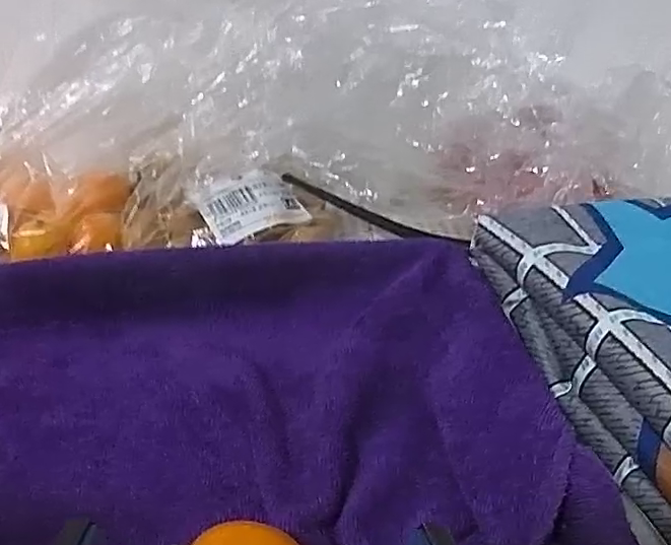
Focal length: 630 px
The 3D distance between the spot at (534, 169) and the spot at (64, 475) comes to 28.5cm.
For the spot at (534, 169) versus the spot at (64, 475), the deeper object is the spot at (534, 169).
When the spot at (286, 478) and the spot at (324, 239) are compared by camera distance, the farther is the spot at (324, 239).
